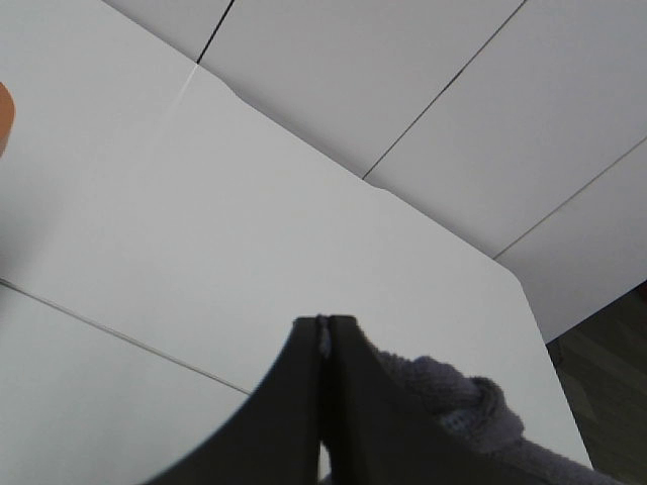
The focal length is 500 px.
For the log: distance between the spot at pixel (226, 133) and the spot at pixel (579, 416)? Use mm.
approx. 2419 millimeters

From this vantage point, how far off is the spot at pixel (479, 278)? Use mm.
approx. 1048 millimeters

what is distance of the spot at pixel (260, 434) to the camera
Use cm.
approx. 7.1 centimeters

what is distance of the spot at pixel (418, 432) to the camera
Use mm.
approx. 71 millimeters

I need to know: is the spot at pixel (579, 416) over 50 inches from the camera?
yes

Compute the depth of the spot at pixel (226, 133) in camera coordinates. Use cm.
approx. 83.6 centimeters

